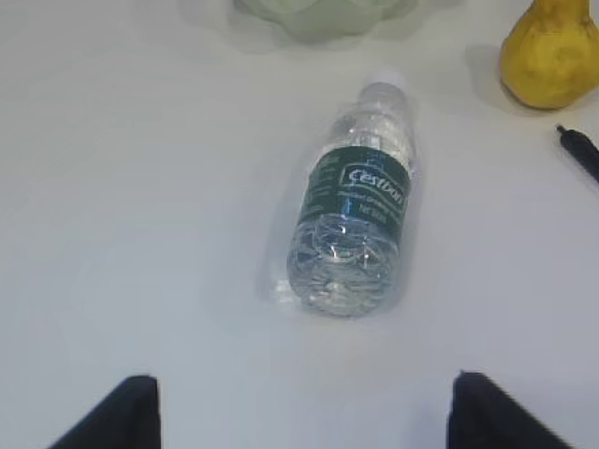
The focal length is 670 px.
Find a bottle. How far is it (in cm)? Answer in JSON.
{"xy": [343, 257], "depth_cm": 35.1}
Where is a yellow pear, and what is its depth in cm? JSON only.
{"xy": [556, 49], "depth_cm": 44.1}
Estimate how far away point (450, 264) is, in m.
0.405
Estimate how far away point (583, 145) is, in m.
0.447
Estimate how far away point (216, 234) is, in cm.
43.0
